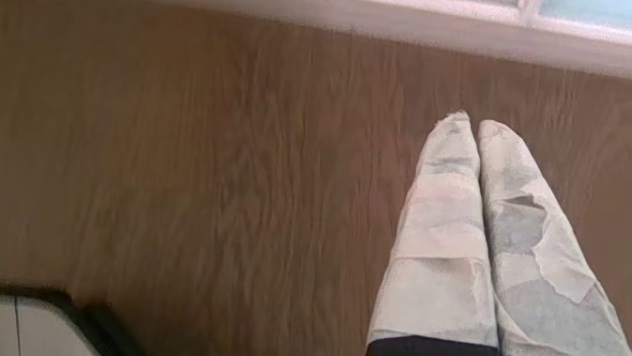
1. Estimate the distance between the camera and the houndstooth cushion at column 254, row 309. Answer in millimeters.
houndstooth cushion not visible
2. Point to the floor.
column 96, row 158
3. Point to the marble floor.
no marble floor visible
